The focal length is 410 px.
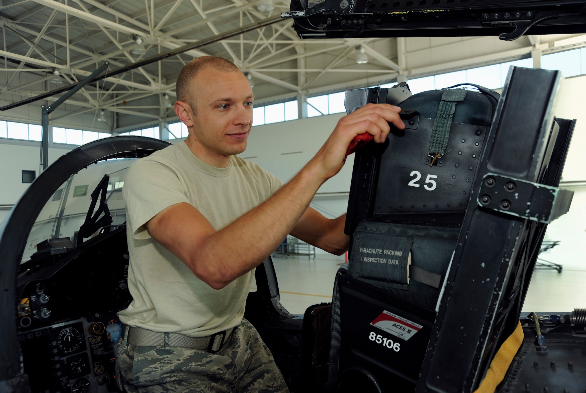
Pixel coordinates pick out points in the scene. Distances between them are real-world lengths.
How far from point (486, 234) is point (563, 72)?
1.13 ft

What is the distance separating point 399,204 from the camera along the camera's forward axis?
129 cm

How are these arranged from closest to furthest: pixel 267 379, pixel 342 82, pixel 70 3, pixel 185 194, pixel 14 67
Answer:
pixel 185 194 < pixel 267 379 < pixel 70 3 < pixel 342 82 < pixel 14 67

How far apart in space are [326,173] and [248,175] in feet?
2.64

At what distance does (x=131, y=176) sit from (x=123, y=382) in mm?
870

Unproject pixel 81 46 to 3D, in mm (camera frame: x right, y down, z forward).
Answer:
(-8016, -5696, 15445)

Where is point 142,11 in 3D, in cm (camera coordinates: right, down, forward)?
(-468, -573, 1262)

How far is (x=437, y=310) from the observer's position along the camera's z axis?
3.02ft

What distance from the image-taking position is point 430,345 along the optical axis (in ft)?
3.00

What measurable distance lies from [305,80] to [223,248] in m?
14.7

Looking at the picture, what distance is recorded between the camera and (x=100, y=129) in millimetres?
21359

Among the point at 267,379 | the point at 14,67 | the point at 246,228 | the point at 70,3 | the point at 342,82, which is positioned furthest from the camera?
the point at 14,67

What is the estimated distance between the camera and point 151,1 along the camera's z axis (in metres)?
10.3

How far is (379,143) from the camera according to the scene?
130 cm

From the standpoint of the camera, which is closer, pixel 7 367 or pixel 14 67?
pixel 7 367

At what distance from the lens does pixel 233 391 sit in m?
1.70

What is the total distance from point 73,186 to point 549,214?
2471 millimetres

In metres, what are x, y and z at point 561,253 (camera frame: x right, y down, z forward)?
(6.52, 1.38, 9.86)

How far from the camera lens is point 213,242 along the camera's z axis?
1.19 meters

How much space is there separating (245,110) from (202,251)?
2.28 feet

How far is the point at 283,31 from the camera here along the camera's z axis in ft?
44.4

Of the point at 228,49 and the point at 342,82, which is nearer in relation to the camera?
the point at 228,49

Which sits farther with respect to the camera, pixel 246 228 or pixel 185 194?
pixel 185 194
